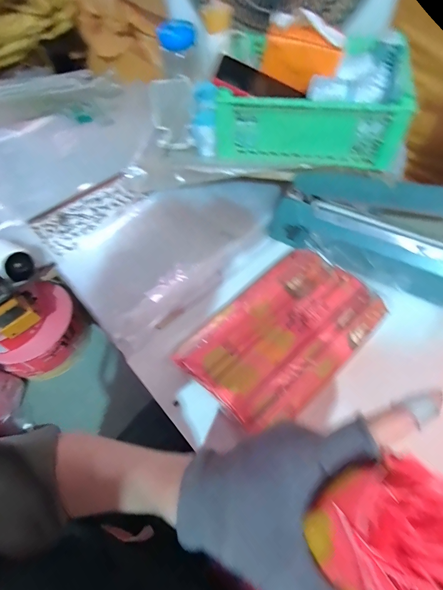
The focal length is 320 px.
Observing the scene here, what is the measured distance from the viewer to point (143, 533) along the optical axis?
38.6 cm

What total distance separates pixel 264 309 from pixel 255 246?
144 millimetres

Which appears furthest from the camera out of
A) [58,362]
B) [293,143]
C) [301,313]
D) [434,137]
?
[58,362]

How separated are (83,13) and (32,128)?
0.546 metres

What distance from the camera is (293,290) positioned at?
474mm

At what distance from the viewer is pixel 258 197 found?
0.575 meters

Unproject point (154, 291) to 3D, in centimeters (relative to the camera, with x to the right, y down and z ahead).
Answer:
(-11.0, -0.6, 51.5)

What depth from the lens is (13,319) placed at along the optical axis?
73.7 cm

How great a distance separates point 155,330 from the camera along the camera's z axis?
49.3cm

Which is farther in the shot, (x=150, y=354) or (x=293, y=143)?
(x=293, y=143)

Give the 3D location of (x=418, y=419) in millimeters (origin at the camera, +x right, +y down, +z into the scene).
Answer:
(102, 64, 163)

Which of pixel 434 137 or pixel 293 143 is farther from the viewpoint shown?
pixel 434 137

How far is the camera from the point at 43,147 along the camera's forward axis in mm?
880

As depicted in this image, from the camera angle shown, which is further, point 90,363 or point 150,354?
point 90,363

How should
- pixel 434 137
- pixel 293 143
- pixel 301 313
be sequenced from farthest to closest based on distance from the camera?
pixel 434 137, pixel 293 143, pixel 301 313

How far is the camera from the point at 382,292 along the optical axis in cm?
47.1

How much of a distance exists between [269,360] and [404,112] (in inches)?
15.32

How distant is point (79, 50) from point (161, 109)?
1.169 metres

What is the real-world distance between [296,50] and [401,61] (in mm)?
159

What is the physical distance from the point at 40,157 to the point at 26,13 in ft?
2.204

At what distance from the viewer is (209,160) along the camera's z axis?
0.549 meters

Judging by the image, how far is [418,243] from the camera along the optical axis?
46.4cm

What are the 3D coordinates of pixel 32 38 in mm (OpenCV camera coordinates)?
(-717, -975, 1198)
